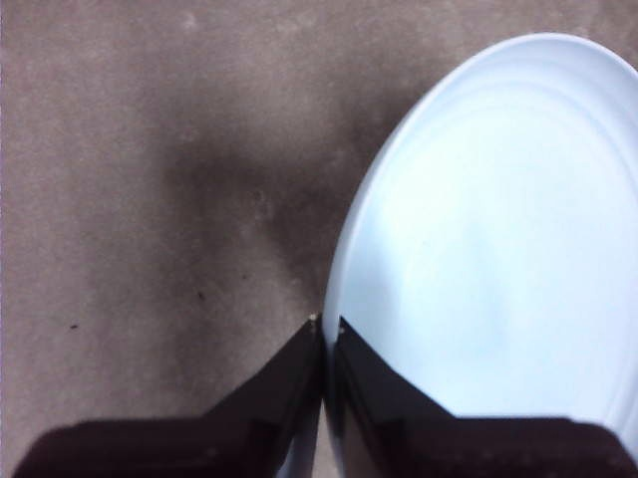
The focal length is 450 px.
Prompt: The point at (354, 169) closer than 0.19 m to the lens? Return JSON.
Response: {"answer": false}

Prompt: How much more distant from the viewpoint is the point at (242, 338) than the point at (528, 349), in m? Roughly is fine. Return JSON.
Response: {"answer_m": 0.10}

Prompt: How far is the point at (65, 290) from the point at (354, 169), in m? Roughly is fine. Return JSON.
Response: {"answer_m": 0.20}

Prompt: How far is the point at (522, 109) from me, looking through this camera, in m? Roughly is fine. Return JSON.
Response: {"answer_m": 0.17}

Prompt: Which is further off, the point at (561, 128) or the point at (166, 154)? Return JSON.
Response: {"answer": "point at (166, 154)"}

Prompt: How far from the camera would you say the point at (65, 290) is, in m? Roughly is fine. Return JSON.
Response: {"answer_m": 0.27}

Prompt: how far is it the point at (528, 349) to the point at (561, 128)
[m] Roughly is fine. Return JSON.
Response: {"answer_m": 0.09}

